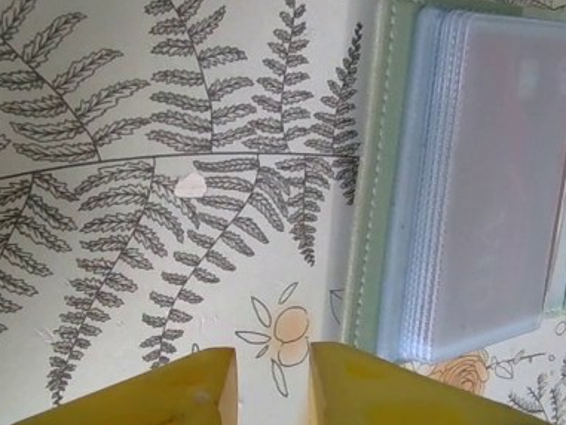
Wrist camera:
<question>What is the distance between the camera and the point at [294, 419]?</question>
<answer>About 0.16 metres.</answer>
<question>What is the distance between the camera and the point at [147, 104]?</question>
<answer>About 0.12 metres.</answer>
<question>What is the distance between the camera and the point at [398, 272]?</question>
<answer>About 0.16 metres.</answer>
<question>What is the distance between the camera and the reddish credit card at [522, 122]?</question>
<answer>About 0.16 metres.</answer>
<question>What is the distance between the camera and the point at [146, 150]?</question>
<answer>About 0.12 metres.</answer>
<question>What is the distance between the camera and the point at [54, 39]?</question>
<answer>About 0.10 metres.</answer>
